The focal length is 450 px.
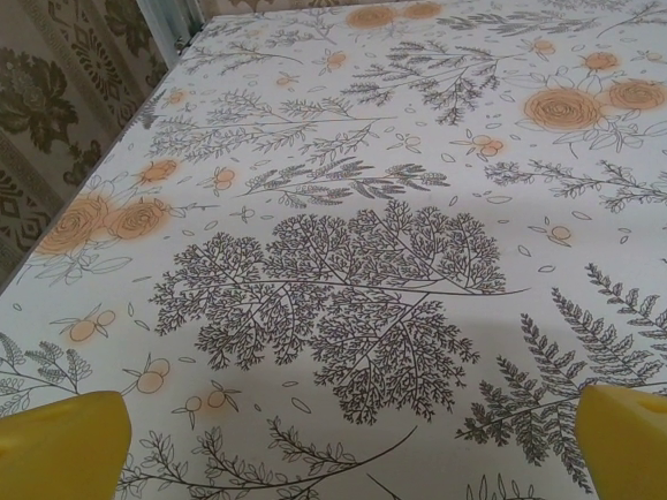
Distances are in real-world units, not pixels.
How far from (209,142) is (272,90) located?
2.45 inches

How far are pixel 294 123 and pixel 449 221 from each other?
124mm

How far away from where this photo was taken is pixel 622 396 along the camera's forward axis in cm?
8.2

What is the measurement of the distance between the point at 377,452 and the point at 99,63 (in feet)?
1.252

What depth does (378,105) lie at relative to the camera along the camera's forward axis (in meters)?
0.277

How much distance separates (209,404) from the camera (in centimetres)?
17.1

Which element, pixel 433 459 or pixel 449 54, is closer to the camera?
pixel 433 459

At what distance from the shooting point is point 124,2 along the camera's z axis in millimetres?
400

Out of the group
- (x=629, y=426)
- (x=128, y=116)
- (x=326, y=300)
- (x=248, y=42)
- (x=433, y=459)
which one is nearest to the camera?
(x=629, y=426)

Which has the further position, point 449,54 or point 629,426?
point 449,54

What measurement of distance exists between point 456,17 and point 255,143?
0.623 feet

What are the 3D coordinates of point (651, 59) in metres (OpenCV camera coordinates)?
(0.192, -0.115, 0.263)

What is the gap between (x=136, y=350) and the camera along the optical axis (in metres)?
0.192

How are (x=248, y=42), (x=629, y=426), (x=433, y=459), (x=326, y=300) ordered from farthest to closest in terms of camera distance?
(x=248, y=42) → (x=326, y=300) → (x=433, y=459) → (x=629, y=426)

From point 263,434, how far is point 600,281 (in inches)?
5.62

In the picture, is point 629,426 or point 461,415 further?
point 461,415

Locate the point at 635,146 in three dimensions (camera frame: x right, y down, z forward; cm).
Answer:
(15.1, -5.2, 21.9)

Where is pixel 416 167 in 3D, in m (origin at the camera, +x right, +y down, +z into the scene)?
(0.044, -0.043, 0.235)

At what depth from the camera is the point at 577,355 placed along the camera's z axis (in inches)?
6.26

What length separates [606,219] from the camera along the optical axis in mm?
195

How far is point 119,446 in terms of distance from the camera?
0.095 m

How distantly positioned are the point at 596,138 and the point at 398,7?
210mm

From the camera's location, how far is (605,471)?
0.281 ft
